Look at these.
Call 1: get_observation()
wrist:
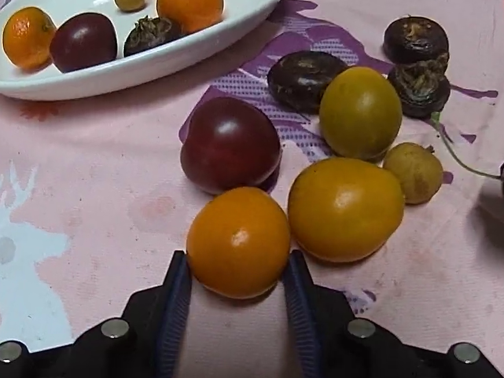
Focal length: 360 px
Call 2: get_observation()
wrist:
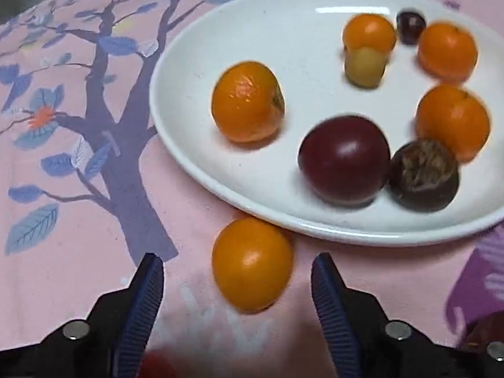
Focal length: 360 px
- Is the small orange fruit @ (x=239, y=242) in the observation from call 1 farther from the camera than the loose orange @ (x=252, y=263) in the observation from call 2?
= no
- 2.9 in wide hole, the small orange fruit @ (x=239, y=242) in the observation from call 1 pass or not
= yes
